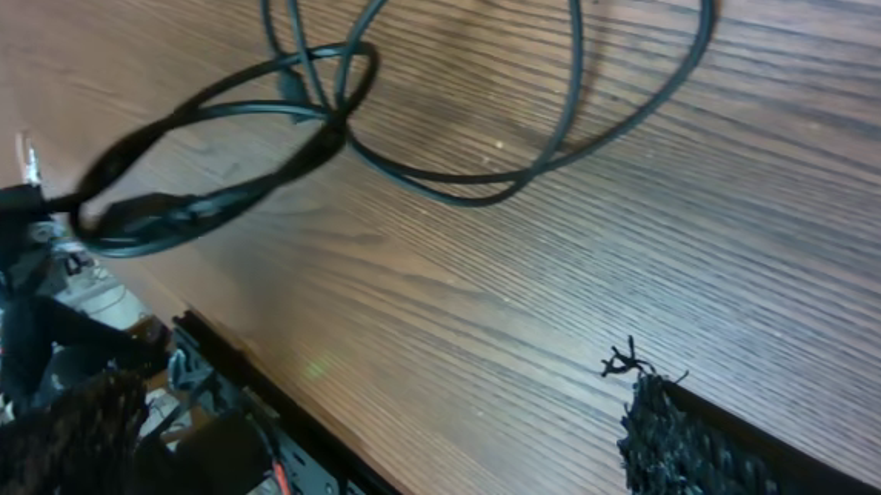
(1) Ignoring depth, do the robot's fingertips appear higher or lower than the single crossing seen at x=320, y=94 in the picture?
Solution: Lower.
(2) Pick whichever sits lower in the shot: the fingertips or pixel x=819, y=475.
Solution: Pixel x=819, y=475.
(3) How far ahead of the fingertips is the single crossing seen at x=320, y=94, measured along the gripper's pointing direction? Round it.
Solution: 23 centimeters.
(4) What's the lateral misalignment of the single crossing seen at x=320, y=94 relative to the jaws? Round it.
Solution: 4 centimeters left.
